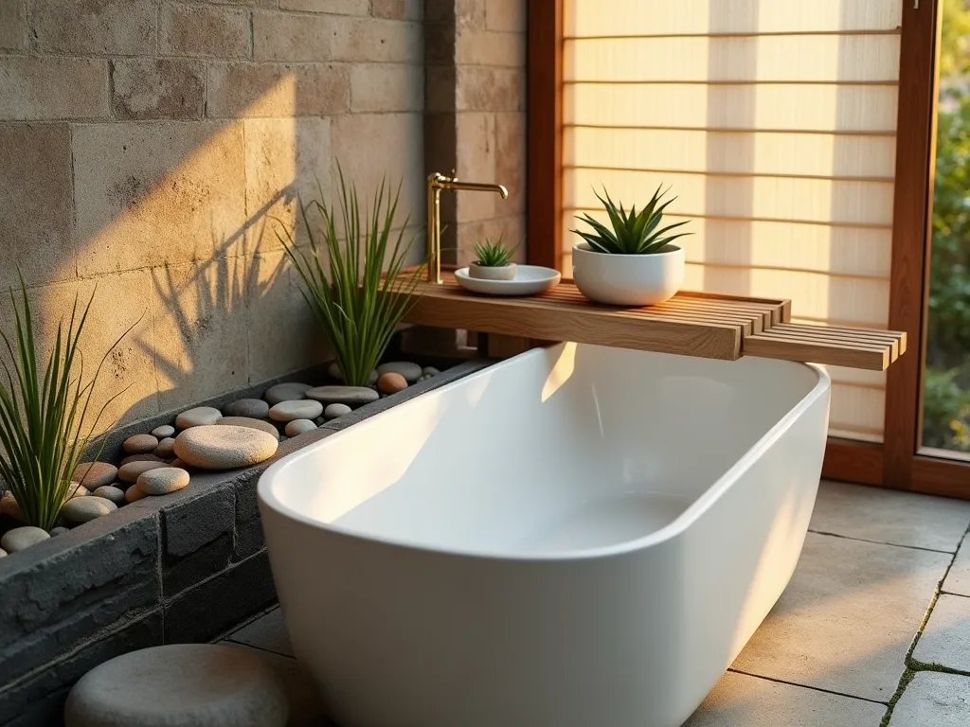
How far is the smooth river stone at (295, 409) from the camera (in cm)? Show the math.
Edges: (268, 413), (323, 407)
True size ≈ 14.9 cm
Size in pixels = √((323 − 268)² + (413 − 407)²) = 55 px
Focal length ≈ 1240 px
Distance = focal length × true size / size in pixels = 1240 × 14.9 / 55 = 335.9 cm
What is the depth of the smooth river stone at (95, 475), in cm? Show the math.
Edges: (73, 475), (117, 475)
True size ≈ 10.6 cm
Size in pixels = 117 − 73 = 44 px
Distance = focal length × true size / size in pixels = 1240 × 10.6 / 44 = 298.7 cm
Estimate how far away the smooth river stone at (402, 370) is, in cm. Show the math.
Edges: (380, 365), (421, 375)
True size ≈ 13.3 cm
Size in pixels = √((421 − 380)² + (375 − 365)²) = 42 px
Distance = focal length × true size / size in pixels = 1240 × 13.3 / 42 = 392.7 cm
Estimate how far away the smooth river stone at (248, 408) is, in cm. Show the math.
Edges: (224, 405), (269, 409)
True size ≈ 12.5 cm
Size in pixels = √((269 − 224)² + (409 − 405)²) = 45 px
Distance = focal length × true size / size in pixels = 1240 × 12.5 / 45 = 344.4 cm
